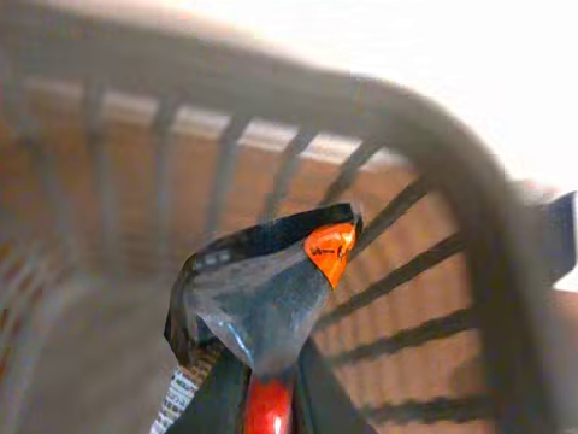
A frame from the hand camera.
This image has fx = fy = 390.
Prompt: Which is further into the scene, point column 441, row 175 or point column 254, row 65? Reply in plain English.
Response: Between point column 441, row 175 and point column 254, row 65, the object deeper in the scene is point column 441, row 175.

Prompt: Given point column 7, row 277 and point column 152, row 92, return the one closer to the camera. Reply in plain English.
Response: Looking at point column 7, row 277 and point column 152, row 92, the camera sits closer to point column 152, row 92.

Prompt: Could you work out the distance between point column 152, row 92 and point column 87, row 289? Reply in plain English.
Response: The direct distance between point column 152, row 92 and point column 87, row 289 works out to 21.5 centimetres.

